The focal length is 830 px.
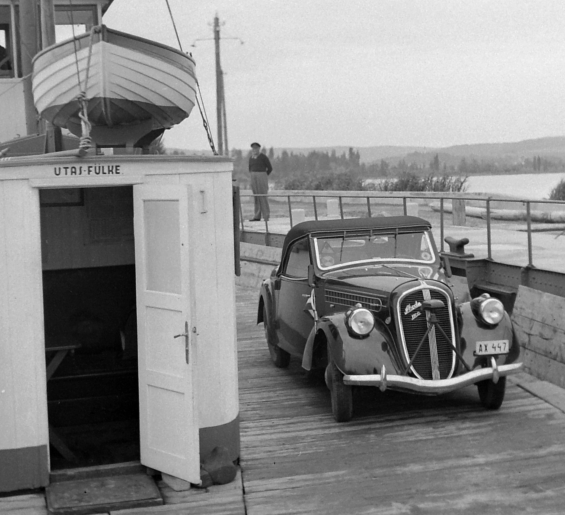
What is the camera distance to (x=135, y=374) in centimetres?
878

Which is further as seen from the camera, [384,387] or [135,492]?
[384,387]

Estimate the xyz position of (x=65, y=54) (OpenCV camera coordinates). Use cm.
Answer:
(-241, -225, 925)

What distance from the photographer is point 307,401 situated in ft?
29.0

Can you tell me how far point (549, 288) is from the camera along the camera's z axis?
10824 millimetres

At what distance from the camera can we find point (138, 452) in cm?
814

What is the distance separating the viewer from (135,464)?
265 inches

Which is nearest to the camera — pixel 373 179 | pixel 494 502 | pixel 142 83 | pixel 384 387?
pixel 494 502

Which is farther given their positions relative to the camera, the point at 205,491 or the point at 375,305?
the point at 375,305

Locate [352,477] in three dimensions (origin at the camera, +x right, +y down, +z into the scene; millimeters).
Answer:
(553, 1743, 6553)

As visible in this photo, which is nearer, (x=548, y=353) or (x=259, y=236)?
(x=548, y=353)

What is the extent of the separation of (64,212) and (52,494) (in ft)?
10.7

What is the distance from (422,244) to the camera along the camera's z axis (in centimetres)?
944

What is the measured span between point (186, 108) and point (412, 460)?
19.0 ft

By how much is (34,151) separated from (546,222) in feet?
33.4

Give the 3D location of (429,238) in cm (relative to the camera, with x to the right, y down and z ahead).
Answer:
(169, -22, 948)

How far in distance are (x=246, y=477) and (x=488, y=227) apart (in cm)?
731

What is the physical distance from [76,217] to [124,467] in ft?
9.65

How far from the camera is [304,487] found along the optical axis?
638cm

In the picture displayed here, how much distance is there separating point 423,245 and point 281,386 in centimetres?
231

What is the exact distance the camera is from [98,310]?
944cm

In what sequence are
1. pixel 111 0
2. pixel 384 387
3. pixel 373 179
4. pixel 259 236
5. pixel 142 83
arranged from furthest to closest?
pixel 373 179, pixel 259 236, pixel 111 0, pixel 142 83, pixel 384 387

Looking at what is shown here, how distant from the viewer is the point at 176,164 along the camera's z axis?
6470 millimetres
